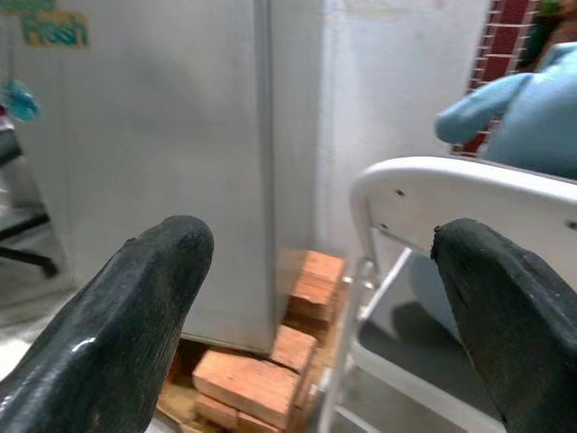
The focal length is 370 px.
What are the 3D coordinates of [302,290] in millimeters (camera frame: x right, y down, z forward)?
(39, 210, 966)

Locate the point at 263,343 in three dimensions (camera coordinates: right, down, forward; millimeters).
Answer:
(-51, 280, 771)

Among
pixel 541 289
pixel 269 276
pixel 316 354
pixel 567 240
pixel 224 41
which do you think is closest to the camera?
pixel 541 289

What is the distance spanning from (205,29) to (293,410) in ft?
2.374

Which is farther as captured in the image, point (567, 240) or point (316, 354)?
point (316, 354)

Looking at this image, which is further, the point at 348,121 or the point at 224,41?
the point at 348,121

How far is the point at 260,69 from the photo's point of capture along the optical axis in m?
0.468

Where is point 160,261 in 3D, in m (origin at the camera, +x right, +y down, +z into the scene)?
(-0.026, 0.010, 0.073)

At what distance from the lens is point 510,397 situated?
0.230 feet

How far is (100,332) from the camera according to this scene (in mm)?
57

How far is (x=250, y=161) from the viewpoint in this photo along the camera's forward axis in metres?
0.532

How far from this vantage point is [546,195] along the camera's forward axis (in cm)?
27.8

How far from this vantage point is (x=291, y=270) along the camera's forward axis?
85.1 cm

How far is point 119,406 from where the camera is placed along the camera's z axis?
2.39 inches

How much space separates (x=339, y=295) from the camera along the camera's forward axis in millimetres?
1087

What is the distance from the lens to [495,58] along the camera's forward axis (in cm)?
70.6

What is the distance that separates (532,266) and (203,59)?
18.59 inches

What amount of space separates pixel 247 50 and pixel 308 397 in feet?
2.588

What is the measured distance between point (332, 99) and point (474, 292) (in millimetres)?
849

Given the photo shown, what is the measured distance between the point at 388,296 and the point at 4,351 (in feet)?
3.546

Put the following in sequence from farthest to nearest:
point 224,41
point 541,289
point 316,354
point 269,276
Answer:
point 316,354, point 269,276, point 224,41, point 541,289

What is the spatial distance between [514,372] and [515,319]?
1.0 centimetres

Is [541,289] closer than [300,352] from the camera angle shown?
Yes
